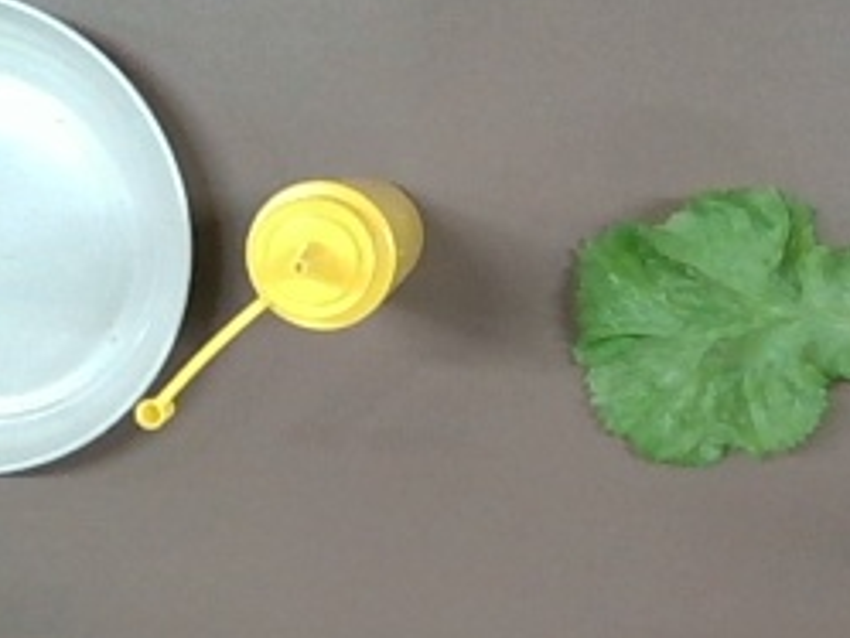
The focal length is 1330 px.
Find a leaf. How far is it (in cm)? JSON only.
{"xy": [721, 322], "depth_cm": 55.6}
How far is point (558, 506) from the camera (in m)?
0.582
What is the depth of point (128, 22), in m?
0.543
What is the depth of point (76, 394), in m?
0.561
